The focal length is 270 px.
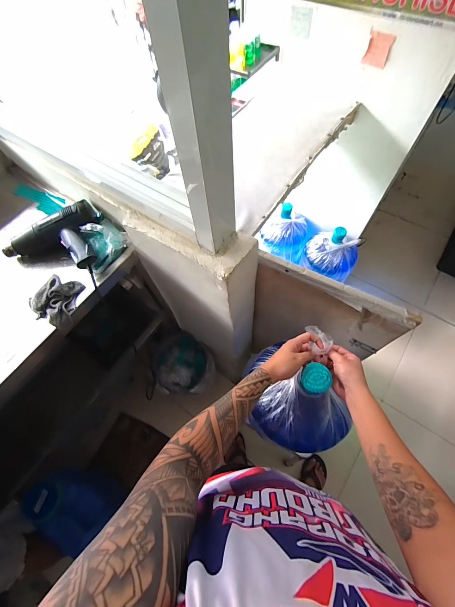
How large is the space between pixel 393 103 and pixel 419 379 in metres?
1.168

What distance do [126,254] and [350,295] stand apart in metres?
0.563

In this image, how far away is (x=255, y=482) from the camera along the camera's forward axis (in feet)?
1.377

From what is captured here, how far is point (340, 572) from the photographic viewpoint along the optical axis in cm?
23.2

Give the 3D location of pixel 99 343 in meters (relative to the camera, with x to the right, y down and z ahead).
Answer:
(-0.518, 0.162, 1.089)

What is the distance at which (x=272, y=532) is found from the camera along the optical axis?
0.276 m

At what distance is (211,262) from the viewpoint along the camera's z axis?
1.808 ft

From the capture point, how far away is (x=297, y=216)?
1324mm

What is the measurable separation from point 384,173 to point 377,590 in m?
1.147

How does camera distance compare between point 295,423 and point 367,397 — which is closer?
point 367,397

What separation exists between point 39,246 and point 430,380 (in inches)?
65.96

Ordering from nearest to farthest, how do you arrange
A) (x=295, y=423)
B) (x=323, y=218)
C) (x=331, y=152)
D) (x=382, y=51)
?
(x=295, y=423) → (x=382, y=51) → (x=331, y=152) → (x=323, y=218)

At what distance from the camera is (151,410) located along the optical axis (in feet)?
4.352

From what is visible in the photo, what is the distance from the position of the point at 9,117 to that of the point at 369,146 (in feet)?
4.696

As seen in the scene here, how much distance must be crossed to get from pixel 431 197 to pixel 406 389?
52.32 inches

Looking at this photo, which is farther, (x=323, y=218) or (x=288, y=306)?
(x=323, y=218)

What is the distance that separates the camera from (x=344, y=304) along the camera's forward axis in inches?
25.25

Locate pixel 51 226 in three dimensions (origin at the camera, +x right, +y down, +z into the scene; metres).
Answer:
(-0.449, -0.195, 0.684)

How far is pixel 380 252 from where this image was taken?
162.0 cm

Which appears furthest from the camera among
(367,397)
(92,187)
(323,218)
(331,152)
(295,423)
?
(323,218)

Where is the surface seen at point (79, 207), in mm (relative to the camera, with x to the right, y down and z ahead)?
(-376, -245, 682)

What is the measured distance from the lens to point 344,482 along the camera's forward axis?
3.632 ft
